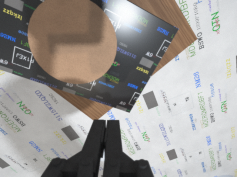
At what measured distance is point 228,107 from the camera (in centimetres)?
27.5

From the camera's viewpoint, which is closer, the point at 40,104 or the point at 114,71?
the point at 114,71

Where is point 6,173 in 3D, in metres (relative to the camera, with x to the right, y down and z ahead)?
(-0.236, 0.179, 0.301)

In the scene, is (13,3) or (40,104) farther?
(40,104)

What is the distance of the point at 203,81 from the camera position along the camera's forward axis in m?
0.24

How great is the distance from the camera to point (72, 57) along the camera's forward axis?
0.15m

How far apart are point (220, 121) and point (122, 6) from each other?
29.4 centimetres

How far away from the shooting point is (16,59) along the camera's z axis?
0.482 feet

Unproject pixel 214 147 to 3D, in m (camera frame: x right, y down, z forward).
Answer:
(0.217, 0.133, 0.323)

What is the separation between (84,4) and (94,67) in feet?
0.19

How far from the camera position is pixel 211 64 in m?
0.23

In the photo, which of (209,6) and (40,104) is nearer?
(209,6)

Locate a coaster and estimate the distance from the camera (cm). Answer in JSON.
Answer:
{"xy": [72, 40], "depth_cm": 14.0}

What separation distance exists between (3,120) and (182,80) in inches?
12.20

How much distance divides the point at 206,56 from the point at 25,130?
33.1 cm

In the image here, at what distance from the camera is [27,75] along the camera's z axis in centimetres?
15.5

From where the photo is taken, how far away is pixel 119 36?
0.15 meters

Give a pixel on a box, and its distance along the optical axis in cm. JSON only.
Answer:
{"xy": [127, 65], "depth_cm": 16.1}

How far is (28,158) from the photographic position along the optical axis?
0.29 metres
